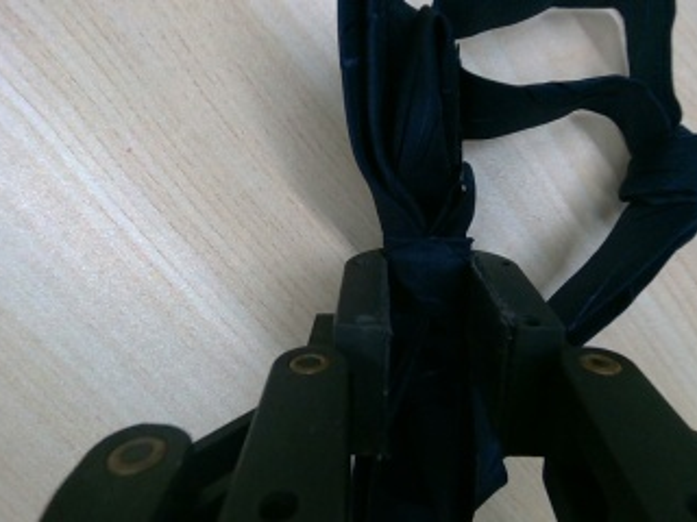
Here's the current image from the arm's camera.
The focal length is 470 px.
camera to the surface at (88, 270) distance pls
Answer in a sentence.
From the lens, the surface at (88, 270) is about 0.105 metres away.
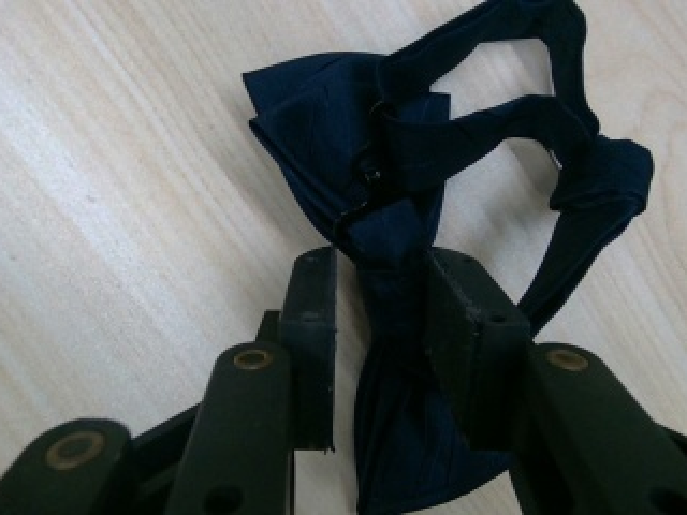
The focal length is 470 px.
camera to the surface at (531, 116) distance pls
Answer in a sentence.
From the lens, the surface at (531, 116) is about 0.101 metres away.
